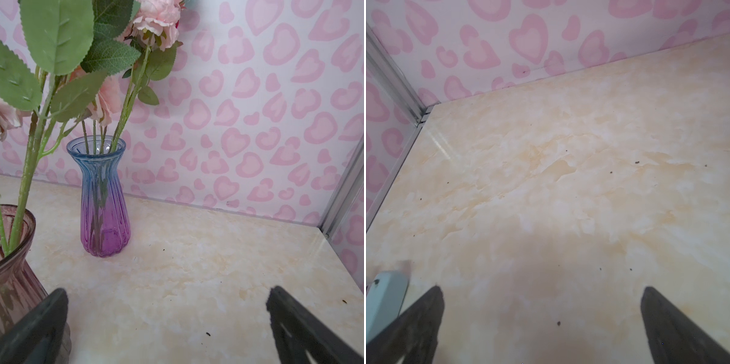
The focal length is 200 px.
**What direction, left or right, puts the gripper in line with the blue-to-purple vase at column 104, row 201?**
left

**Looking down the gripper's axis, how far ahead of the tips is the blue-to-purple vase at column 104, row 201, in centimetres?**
26.7

